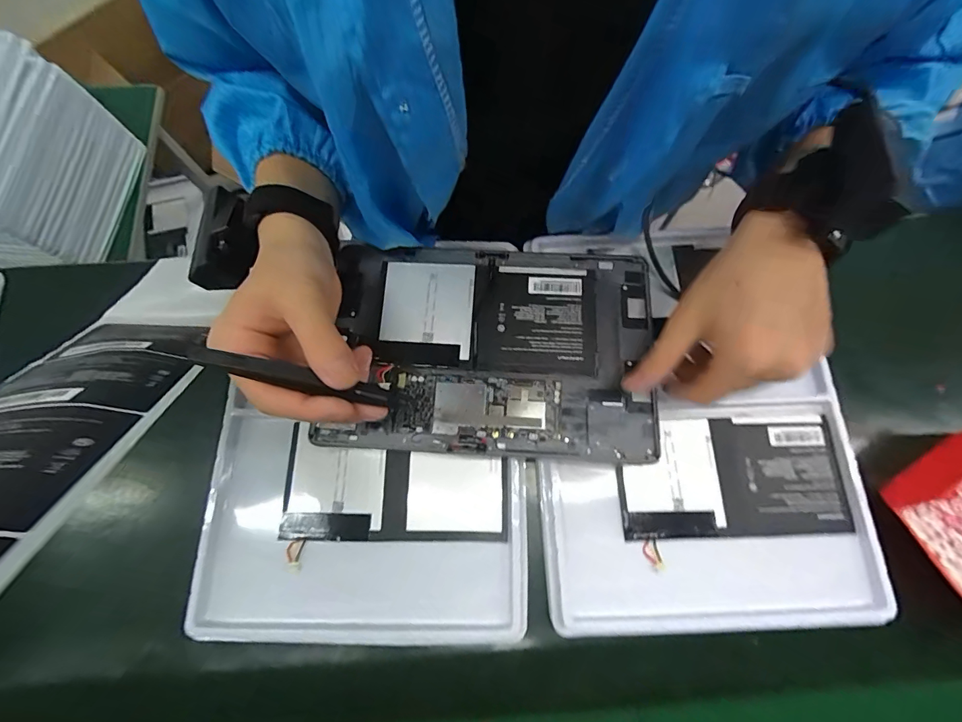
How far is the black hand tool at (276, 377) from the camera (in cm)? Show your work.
Edge pixels: (188, 350), (393, 402)
True size across the line of sight ≈ 11.2 cm
Size in pixels = √((393 - 188)² + (402 - 350)²) = 211 px
Focal length ≈ 420 px
Distance = focal length × true size / size in pixels = 420 × 11.2 / 211 = 22.3 cm
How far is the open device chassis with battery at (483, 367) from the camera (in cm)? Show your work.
Edge pixels: (309, 426), (659, 446)
True size across the line of sight ≈ 27.6 cm
Size in pixels = √((659 - 309)² + (446 - 426)²) = 351 px
Distance = focal length × true size / size in pixels = 420 × 27.6 / 351 = 33.0 cm
